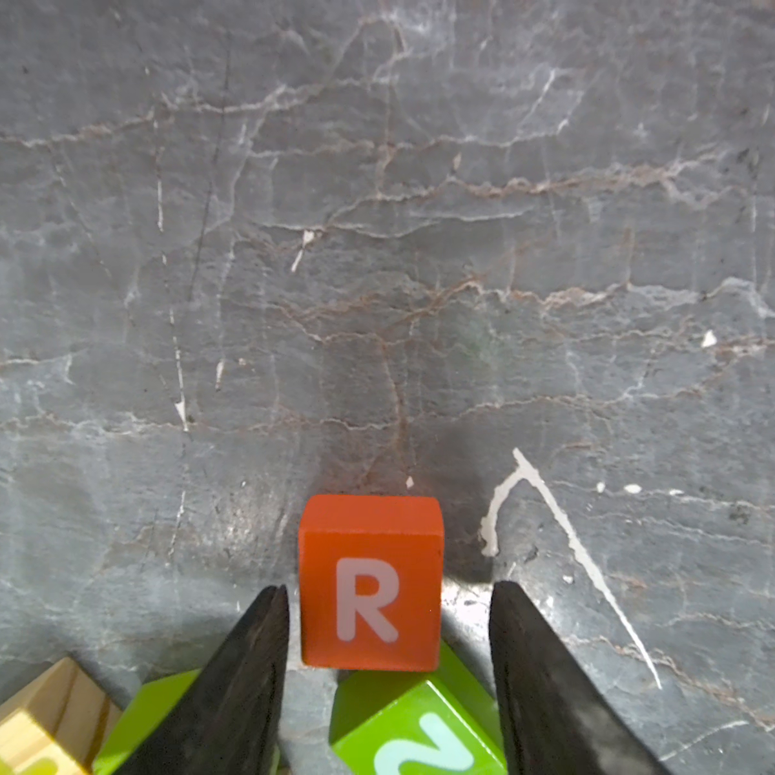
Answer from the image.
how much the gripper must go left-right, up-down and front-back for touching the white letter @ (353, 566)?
Left by 0.7 cm, up by 1.7 cm, back by 0.3 cm.
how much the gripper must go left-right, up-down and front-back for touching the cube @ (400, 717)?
Right by 0.2 cm, down by 1.5 cm, back by 1.1 cm.
